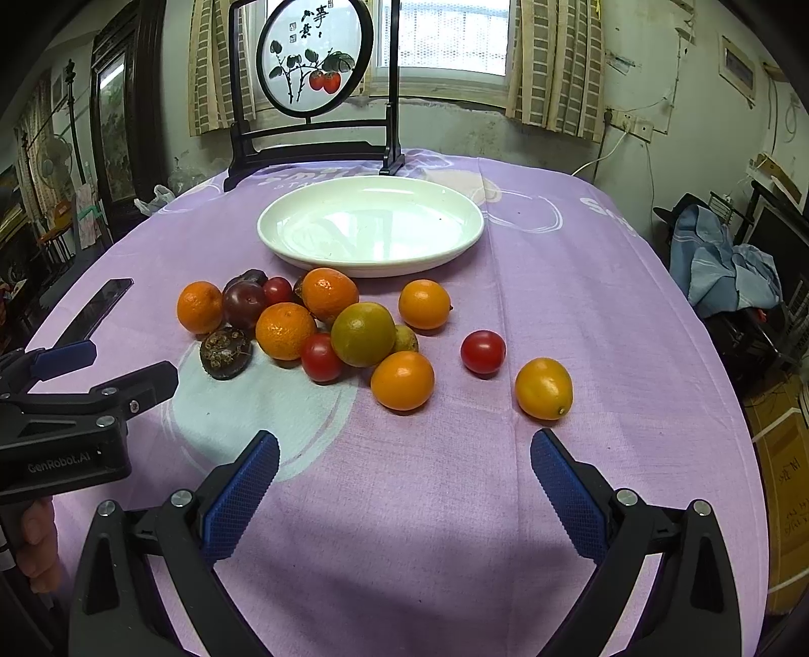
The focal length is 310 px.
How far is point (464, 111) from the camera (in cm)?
88.2
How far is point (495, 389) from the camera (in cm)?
20.4
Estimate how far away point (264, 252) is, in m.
0.321
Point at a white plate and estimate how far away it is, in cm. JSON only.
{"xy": [366, 227], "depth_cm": 35.1}
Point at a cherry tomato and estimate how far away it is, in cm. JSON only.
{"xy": [276, 288], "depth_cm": 24.2}
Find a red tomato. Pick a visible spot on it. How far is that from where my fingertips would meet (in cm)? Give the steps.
Where the fingertips would meet: at (408, 430), depth ≈ 12.9 cm
Red tomato: at (484, 347), depth ≈ 20.0 cm
Forward = object depth - fingertip depth = 20.0 - 12.9 = 7.1 cm
Right of the fingertips ≈ 5.0 cm
Down from the fingertips ≈ -3.4 cm
Total distance = sqrt(forward^2 + right^2 + down^2) = sqrt(7.1^2 + 5.0^2 + (-3.4)^2) = 9.3 cm
